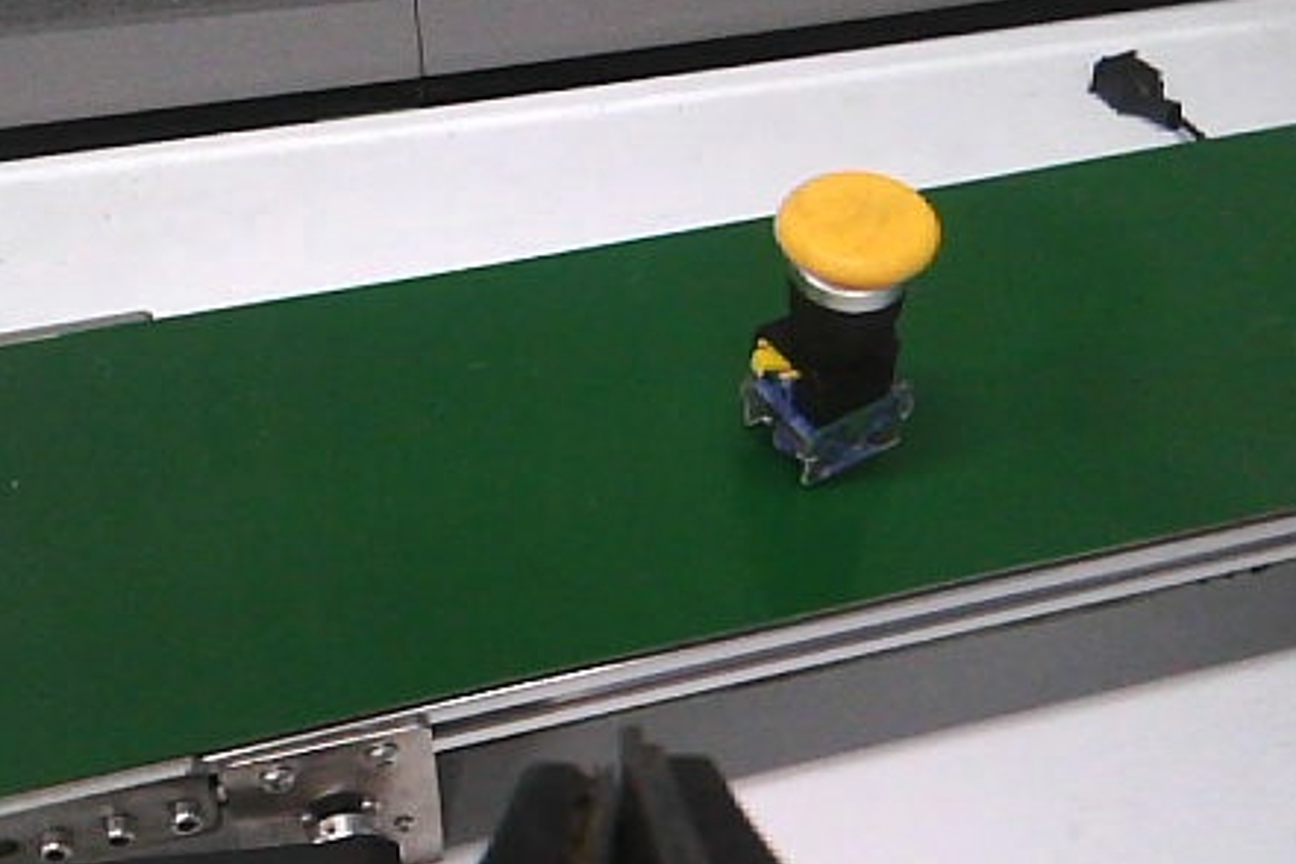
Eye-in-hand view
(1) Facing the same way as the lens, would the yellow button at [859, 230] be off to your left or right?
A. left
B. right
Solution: B.
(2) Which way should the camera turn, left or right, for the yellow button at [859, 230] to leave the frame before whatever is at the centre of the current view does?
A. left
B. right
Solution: A.
